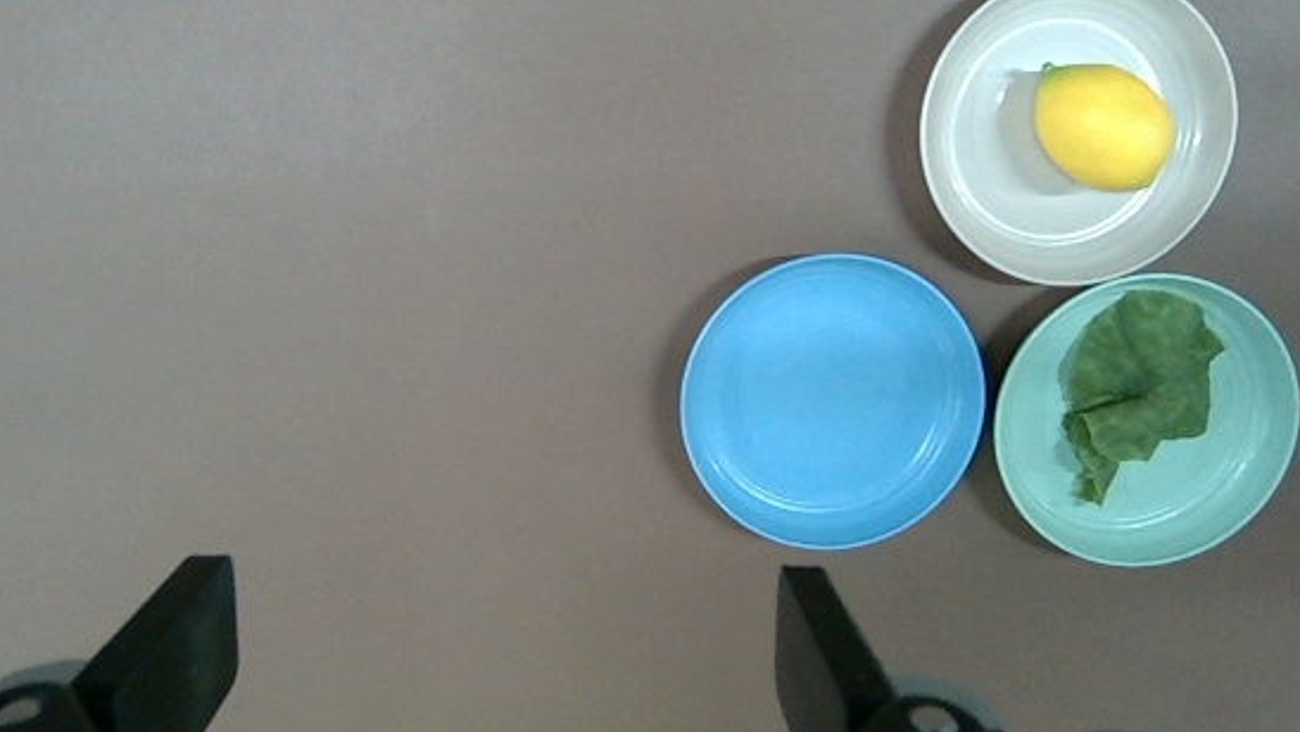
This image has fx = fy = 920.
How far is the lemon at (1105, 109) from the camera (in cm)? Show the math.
Actual size ≈ 7.4 cm
Edges: (1105, 65), (1105, 188)
Size in pixels = 188 - 65 = 123 px
Distance from the camera = focal length × actual size / size in pixels = 920 × 7.4 / 123 = 55.3 cm
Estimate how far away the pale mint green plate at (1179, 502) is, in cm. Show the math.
Actual size ≈ 19.9 cm
Edges: (1146, 274), (1146, 564)
Size in pixels = 564 - 274 = 290 px
Distance from the camera = focal length × actual size / size in pixels = 920 × 19.9 / 290 = 63.1 cm
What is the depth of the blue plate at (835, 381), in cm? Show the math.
Actual size ≈ 19.8 cm
Edges: (683, 401), (985, 401)
Size in pixels = 985 - 683 = 302 px
Distance from the camera = focal length × actual size / size in pixels = 920 × 19.8 / 302 = 60.3 cm
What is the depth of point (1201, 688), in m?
0.65
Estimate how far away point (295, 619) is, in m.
0.65
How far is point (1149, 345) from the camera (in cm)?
60.5
